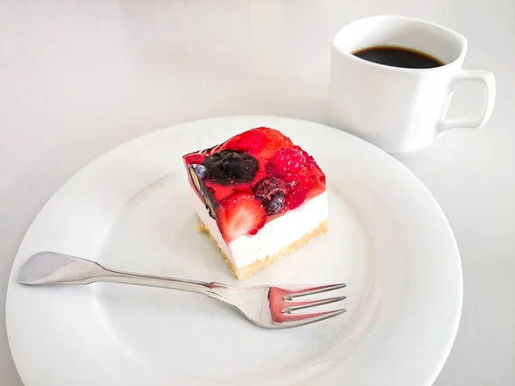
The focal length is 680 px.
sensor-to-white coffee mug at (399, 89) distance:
366 mm.
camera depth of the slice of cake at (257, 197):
329 mm.
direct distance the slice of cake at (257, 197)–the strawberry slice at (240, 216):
12 mm.
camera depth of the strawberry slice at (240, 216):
327 mm.
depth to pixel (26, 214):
379 mm.
